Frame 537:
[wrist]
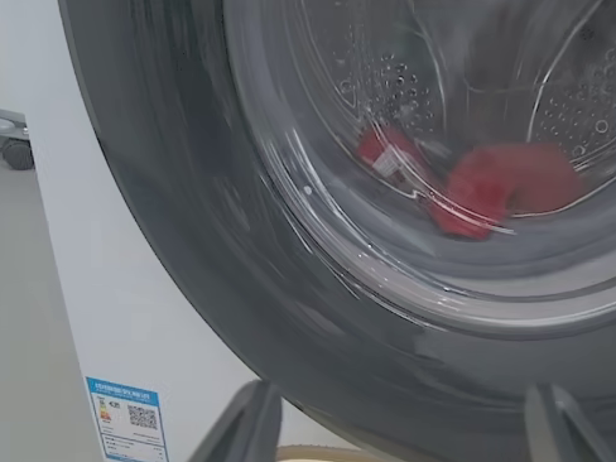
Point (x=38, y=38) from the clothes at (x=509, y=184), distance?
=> 31.9 cm
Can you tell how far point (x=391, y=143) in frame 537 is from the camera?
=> 45.9 cm
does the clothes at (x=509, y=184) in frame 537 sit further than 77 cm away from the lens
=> No
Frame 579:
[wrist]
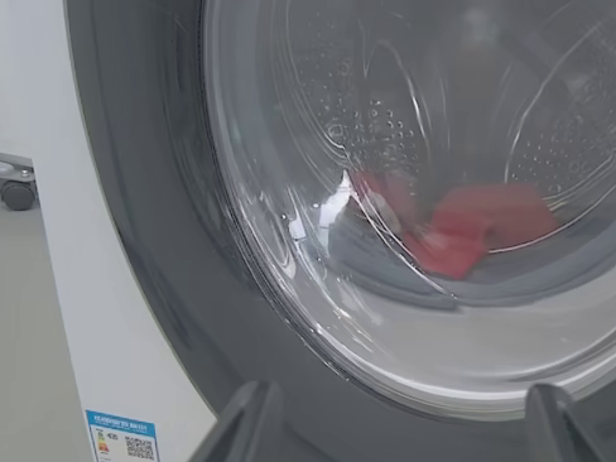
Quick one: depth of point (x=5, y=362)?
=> 86.8 cm
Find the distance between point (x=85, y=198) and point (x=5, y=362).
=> 49.9 cm
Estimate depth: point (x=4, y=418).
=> 76.9 cm
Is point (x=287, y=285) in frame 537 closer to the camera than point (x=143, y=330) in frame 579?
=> Yes
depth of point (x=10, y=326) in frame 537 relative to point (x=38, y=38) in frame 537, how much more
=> 42.4 cm
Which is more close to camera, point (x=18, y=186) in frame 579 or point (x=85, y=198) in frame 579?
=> Point (x=85, y=198) in frame 579
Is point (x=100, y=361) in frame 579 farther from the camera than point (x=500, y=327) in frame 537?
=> Yes
